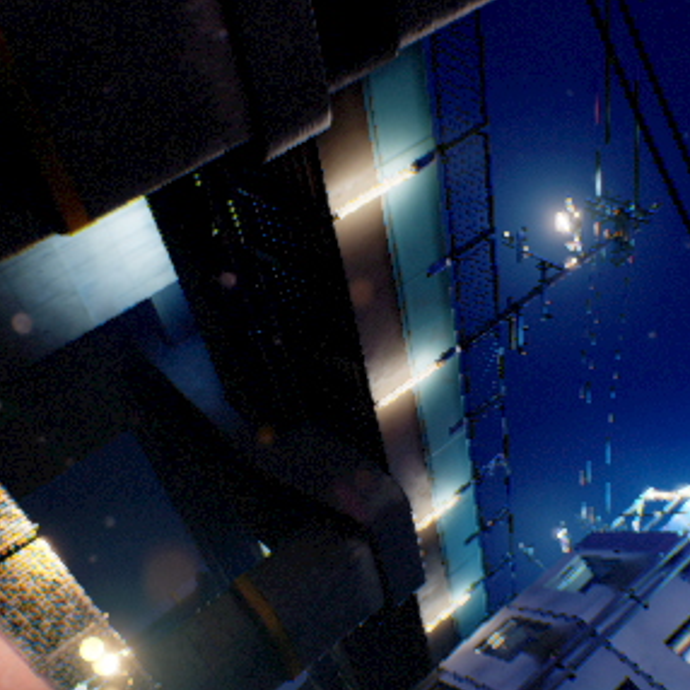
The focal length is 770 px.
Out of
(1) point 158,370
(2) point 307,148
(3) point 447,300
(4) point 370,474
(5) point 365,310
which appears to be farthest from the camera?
(1) point 158,370

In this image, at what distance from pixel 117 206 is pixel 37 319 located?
457 inches

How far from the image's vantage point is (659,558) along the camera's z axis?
21.4m

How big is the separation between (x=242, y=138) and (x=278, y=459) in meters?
10.5

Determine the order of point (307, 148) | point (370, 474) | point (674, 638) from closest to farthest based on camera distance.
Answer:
point (307, 148) < point (370, 474) < point (674, 638)

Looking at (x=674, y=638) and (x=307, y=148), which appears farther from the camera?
(x=674, y=638)

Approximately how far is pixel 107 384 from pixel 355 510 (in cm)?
1163

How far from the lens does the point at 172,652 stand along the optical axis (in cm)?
1716

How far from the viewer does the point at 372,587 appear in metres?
19.6

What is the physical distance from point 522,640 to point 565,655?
9.14 feet

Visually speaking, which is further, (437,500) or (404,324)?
(437,500)

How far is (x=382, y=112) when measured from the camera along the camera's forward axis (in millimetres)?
13872

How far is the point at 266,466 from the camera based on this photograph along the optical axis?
19963 mm

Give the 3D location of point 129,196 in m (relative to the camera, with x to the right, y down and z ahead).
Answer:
(-3.05, -2.06, 10.78)

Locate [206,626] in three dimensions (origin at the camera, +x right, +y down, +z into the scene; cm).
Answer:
(-325, 655, 1753)

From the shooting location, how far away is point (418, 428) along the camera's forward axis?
749 inches

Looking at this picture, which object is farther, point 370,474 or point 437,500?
point 437,500

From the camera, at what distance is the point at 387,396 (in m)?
17.6

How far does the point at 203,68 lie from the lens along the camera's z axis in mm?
10607

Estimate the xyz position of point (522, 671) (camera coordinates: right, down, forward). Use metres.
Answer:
(4.56, 8.53, 20.01)

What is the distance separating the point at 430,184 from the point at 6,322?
1222cm

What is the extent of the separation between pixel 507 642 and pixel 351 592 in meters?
6.91

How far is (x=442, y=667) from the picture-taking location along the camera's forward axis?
22865 mm
